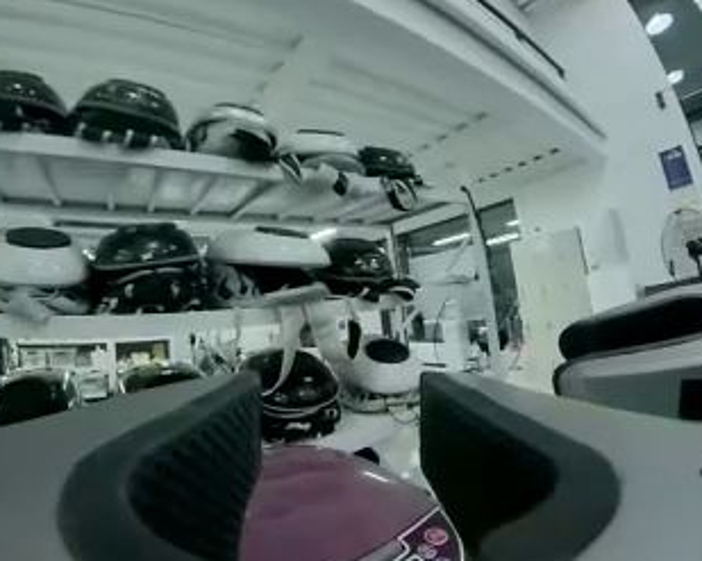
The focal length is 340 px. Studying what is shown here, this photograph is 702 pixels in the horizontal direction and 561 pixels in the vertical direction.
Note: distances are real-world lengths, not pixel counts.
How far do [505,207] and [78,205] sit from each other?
491.7cm

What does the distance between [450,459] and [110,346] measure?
570.6 cm

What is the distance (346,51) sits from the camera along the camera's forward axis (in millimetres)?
1757

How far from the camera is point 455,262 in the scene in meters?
5.335

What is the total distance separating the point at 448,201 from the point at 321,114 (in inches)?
59.62

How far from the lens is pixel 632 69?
2980mm

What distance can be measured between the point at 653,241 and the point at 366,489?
4462mm

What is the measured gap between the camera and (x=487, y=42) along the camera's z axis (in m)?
1.769

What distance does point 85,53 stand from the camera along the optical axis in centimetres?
133.1

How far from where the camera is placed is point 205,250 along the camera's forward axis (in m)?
1.063

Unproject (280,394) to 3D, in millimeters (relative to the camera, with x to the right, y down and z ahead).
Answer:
(-211, 351, 1045)

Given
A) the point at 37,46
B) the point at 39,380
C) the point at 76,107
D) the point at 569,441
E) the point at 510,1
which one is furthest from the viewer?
the point at 510,1

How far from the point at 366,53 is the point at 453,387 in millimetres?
2224

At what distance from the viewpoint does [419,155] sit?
3454 millimetres

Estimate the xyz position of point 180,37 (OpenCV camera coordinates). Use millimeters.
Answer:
(-925, -1262, 1414)

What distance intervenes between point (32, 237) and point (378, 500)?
35.55 inches

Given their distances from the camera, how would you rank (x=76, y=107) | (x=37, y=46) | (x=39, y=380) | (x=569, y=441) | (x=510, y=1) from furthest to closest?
1. (x=510, y=1)
2. (x=37, y=46)
3. (x=39, y=380)
4. (x=76, y=107)
5. (x=569, y=441)

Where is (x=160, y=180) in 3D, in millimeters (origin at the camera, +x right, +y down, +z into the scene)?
(-589, -289, 938)

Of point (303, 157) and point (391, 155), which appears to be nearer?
point (303, 157)

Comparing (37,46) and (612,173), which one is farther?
(612,173)

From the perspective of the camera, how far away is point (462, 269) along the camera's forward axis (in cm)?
529.9

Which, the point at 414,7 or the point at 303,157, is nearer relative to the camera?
the point at 303,157

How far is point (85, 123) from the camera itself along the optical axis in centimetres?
62.3
